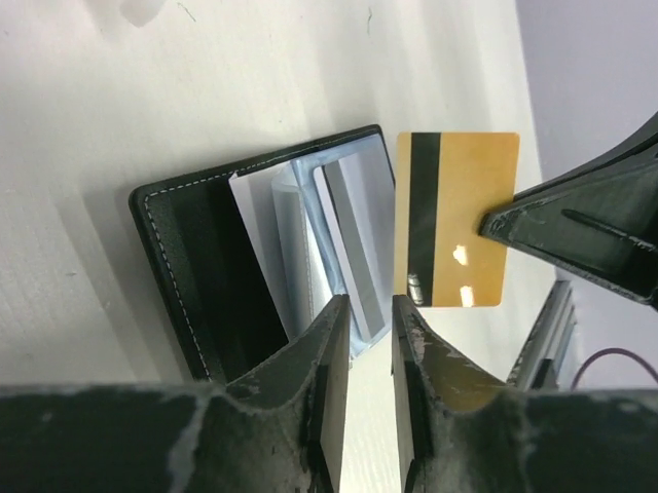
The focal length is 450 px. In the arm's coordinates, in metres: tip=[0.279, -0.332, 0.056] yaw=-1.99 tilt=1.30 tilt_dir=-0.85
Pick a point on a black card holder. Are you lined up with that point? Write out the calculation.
Black card holder: pixel (231, 334)
Going straight down, the gripper lands at: (289, 307)
Offset right in the picture ≈ -0.025 m
Offset up in the picture ≈ -0.010 m
Picture right, in the arm's axes = (cos(yaw), sin(yaw)) = (cos(-1.99), sin(-1.99)) = (-0.407, -0.913)
Picture up, in the arm's axes = (-sin(yaw), cos(yaw)) = (0.913, -0.407)
Move = offset right · picture right + offset up · picture up = -0.025 · (-0.407, -0.913) + (-0.010) · (0.913, -0.407) = (0.001, 0.027) m
Goal = tip + move = (0.279, -0.332) + (0.001, 0.027) = (0.280, -0.305) m
Distance to move = √(0.001² + 0.027²) = 0.027 m
Lined up (within 0.02 m)? 0.027 ≥ 0.02, so no
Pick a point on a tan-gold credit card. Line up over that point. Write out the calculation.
Tan-gold credit card: pixel (454, 166)
Going straight down, the gripper lands at: (289, 307)
Offset right in the picture ≈ 0.052 m
Offset up in the picture ≈ 0.061 m
Picture right, in the arm's axes = (cos(yaw), sin(yaw)) = (cos(-1.99), sin(-1.99)) = (-0.407, -0.913)
Picture up, in the arm's axes = (-sin(yaw), cos(yaw)) = (0.913, -0.407)
Move = offset right · picture right + offset up · picture up = 0.052 · (-0.407, -0.913) + 0.061 · (0.913, -0.407) = (0.035, -0.072) m
Goal = tip + move = (0.279, -0.332) + (0.035, -0.072) = (0.314, -0.404) m
Distance to move = √(0.035² + (-0.072)²) = 0.080 m
Lined up already (within 0.02 m)? 0.080 ≥ 0.02, so no
